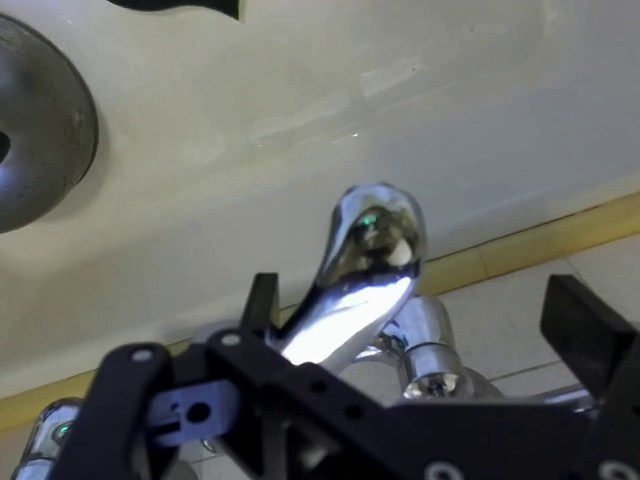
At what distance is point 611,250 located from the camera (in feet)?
1.196

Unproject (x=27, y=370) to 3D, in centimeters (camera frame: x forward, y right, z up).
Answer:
(45.5, -27.2, -12.2)

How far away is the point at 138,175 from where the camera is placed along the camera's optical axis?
0.517 metres

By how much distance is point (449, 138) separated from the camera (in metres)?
0.465

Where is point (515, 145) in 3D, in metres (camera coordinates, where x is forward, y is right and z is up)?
(0.427, 0.170, 0.083)

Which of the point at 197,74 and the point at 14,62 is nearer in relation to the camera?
the point at 14,62

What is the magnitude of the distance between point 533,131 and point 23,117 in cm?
42.1

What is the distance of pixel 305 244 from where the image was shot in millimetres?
465

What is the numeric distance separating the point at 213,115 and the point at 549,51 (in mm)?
324

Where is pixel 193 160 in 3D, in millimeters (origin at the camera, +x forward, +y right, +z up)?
(509, -132, 83)

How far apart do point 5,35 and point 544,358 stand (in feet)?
1.562

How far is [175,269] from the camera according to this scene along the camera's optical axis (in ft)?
1.616

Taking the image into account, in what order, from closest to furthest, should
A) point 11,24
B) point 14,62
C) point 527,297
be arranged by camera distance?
point 527,297 → point 14,62 → point 11,24

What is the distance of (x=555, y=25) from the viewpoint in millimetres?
446

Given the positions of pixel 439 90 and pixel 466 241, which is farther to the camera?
pixel 439 90

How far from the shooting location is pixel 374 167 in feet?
1.596

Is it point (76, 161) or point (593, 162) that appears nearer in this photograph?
point (593, 162)

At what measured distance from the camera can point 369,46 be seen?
1.497 ft

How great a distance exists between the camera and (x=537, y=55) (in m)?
0.459

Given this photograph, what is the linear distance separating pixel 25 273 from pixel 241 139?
0.295 metres

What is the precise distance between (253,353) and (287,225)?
0.384 m

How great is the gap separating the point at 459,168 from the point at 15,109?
1.203 ft

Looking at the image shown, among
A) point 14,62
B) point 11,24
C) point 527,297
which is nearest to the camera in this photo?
point 527,297
